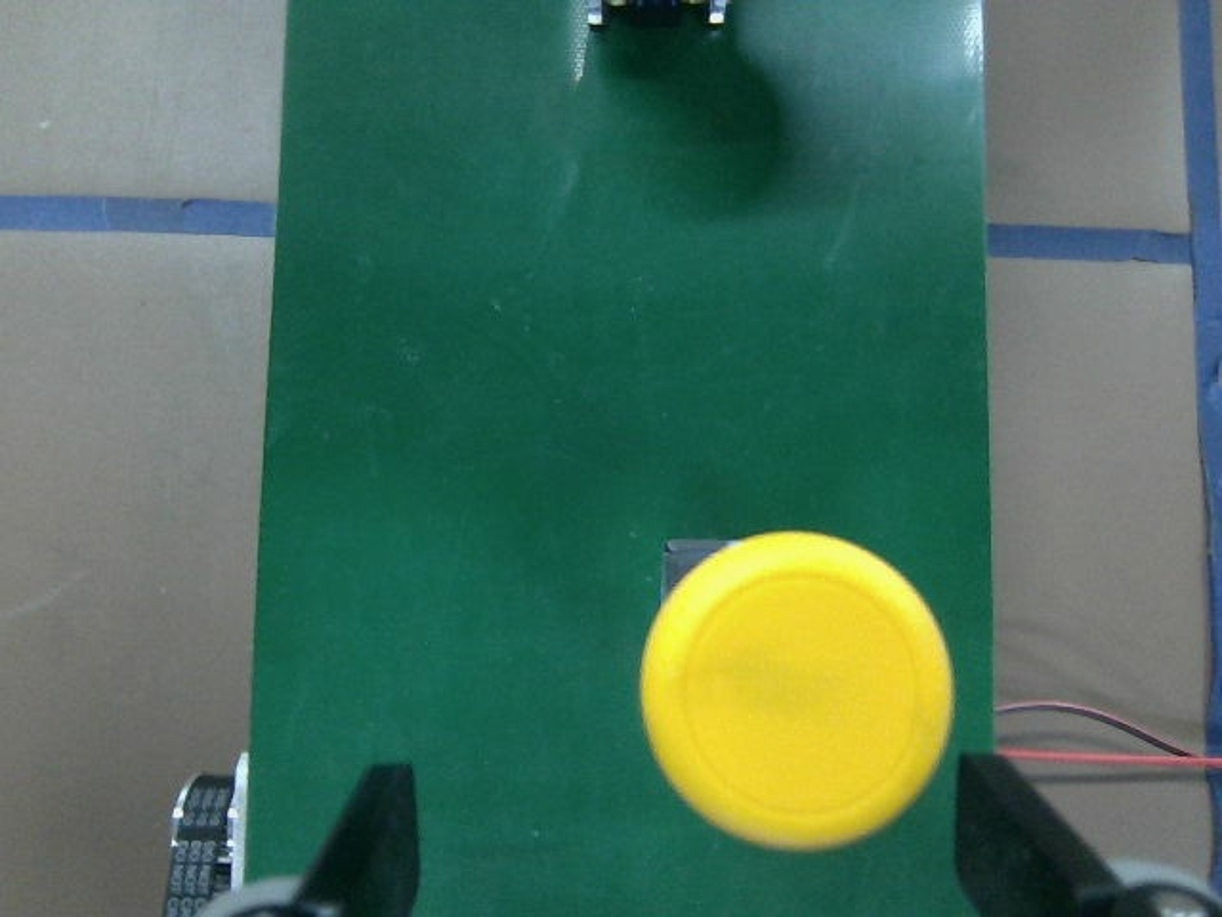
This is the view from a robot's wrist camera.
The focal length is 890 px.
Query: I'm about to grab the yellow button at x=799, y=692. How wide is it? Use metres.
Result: Around 0.049 metres across.
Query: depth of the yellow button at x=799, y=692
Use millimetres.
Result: Around 135 millimetres.
